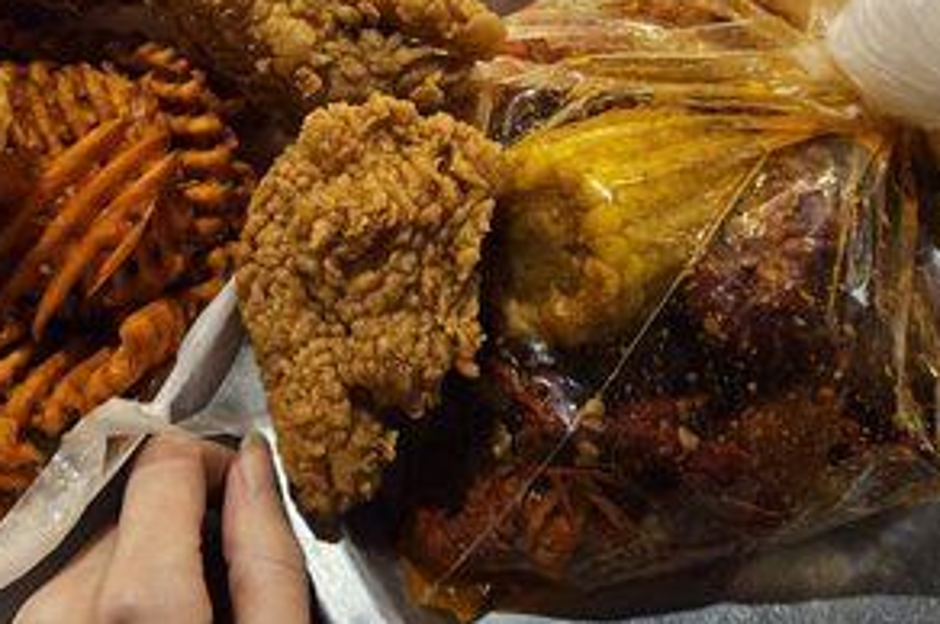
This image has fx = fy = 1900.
What's the golden fried food located at (365, 284)'s width? -> Around 0.06m, I'd say.
What would the golden fried food located at (365, 284) measure tip to tip? -> I'd guess 0.11m.
Find the depth of the golden fried food located at (365, 284). -> It's roughly 0.49m from the lens.
